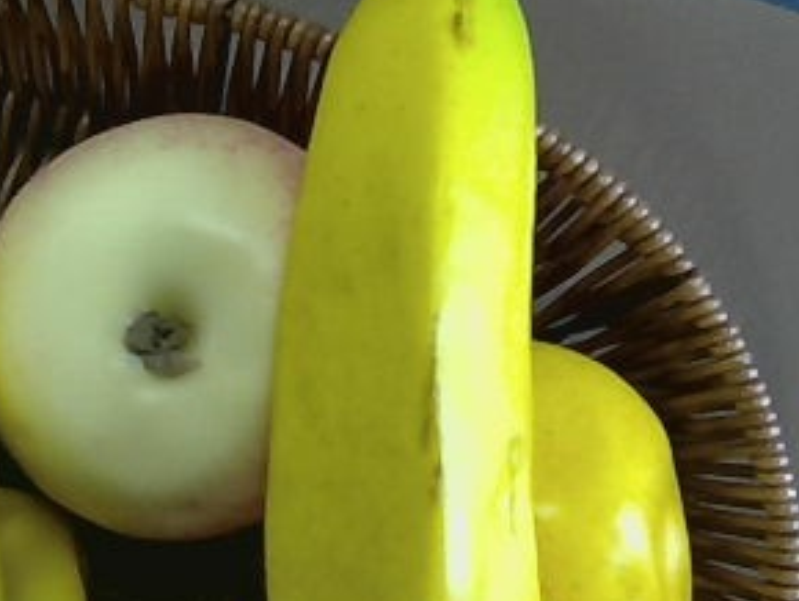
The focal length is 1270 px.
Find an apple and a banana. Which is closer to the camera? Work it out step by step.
Apple: at (133, 263), depth ~ 22.1 cm
Banana: at (403, 596), depth ~ 18.6 cm
Depths: 18.6 < 22.1
Closer to the camera: banana
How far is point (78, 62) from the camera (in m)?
0.278
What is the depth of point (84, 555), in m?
0.267
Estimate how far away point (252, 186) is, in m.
0.228
